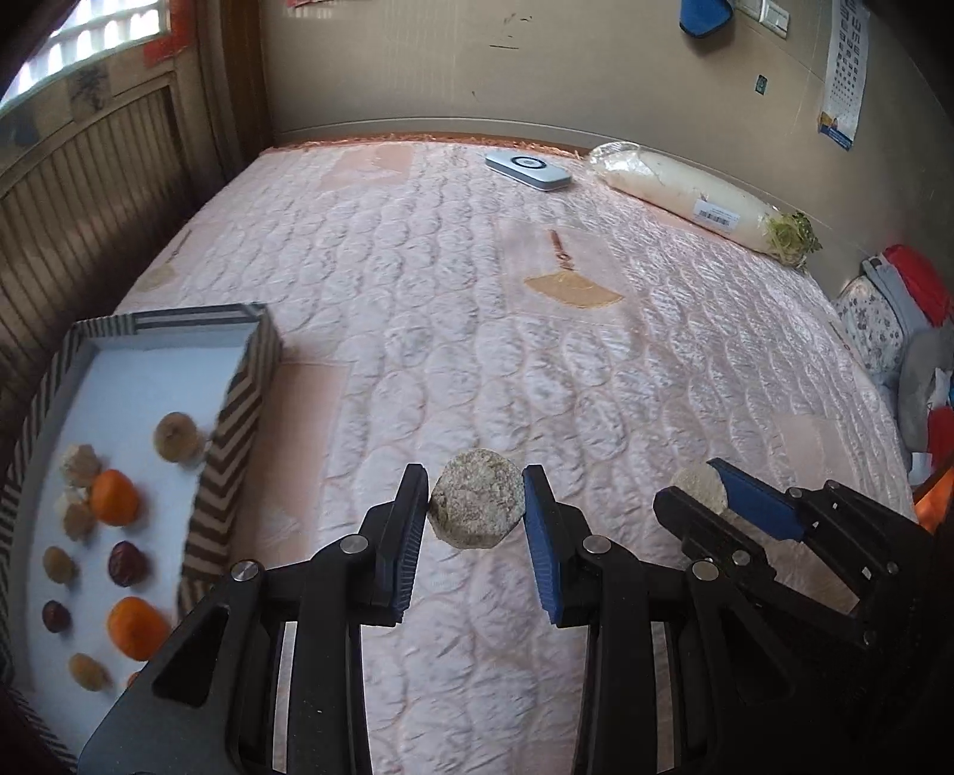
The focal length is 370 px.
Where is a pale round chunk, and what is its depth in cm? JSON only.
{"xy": [475, 507], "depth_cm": 10.7}
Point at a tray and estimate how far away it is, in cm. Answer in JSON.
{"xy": [170, 364], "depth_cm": 18.9}
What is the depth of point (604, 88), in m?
0.487
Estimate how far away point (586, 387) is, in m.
0.207
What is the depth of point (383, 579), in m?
0.071
